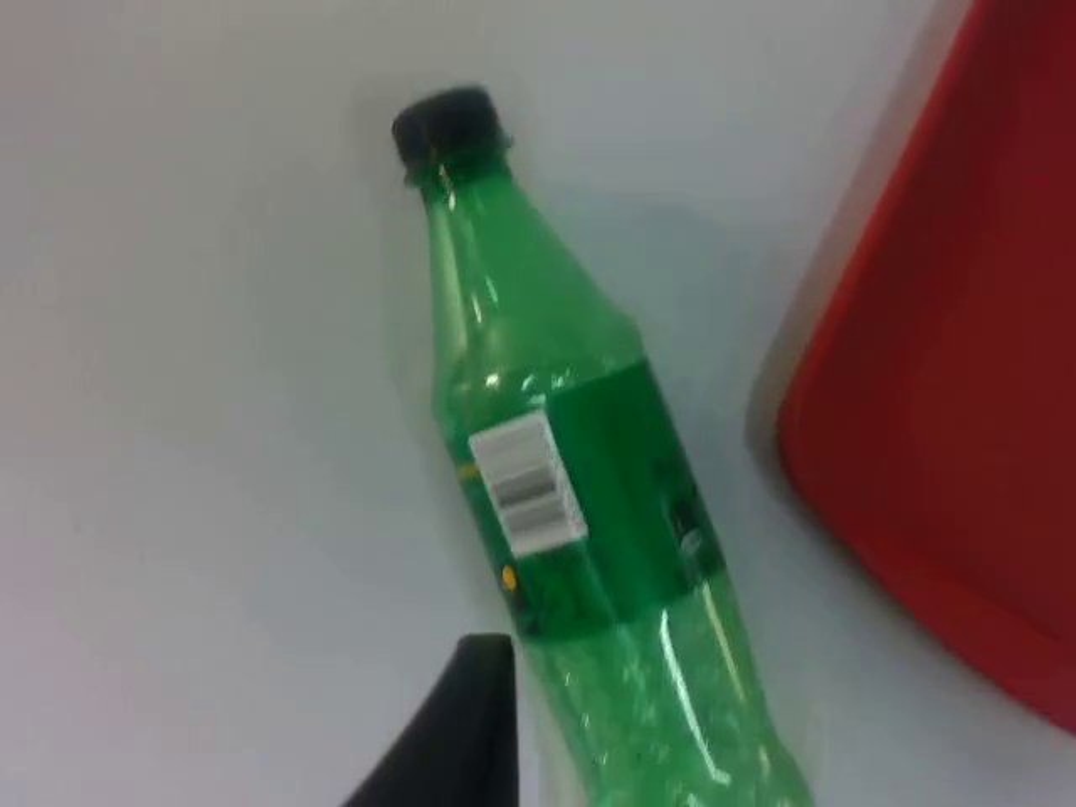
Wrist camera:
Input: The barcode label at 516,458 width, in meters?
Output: 0.022 meters
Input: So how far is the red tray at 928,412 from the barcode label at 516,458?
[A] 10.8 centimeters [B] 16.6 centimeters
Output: B
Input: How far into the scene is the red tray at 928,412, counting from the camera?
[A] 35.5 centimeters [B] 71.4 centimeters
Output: A
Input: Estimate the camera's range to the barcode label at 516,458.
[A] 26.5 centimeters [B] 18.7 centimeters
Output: A
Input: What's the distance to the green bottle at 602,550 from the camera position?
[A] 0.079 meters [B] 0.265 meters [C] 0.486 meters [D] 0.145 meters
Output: B
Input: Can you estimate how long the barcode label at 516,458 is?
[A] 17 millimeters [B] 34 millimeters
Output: B
